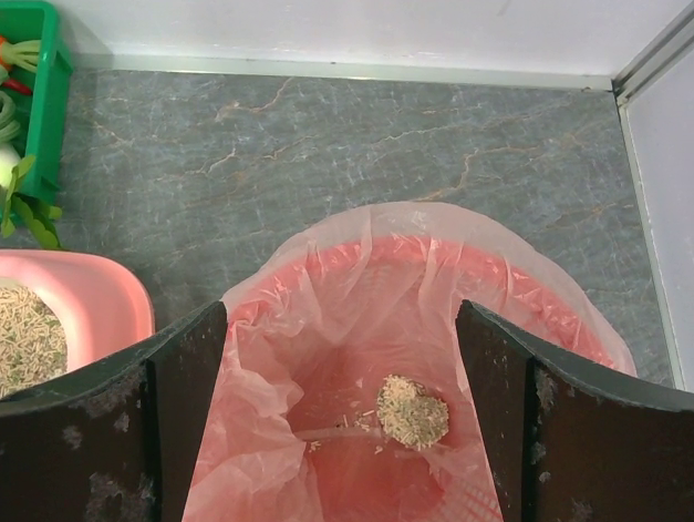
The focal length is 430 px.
- From the camera's viewpoint, is point 496,426 closer in than point 35,427? Return a boolean.
= False
- From the camera's viewpoint, is point 58,298 closer in than the pink bag at 359,270? Return a boolean.
= False
- From the camera's viewpoint, is point 407,317 closer in than point 396,263? Return a boolean.
= False
- Depth estimate for point 87,143, please. (in cm) Roughly is fine. Leave out the unit.
= 48
- Depth of point 330,143 from the viewer in cm? Roughly is fine. Leave out the unit.
= 51
- How far do you reckon the pink bag at 359,270 is from point 35,427 in cm? Roughly is fine. Leave out the unit.
= 19
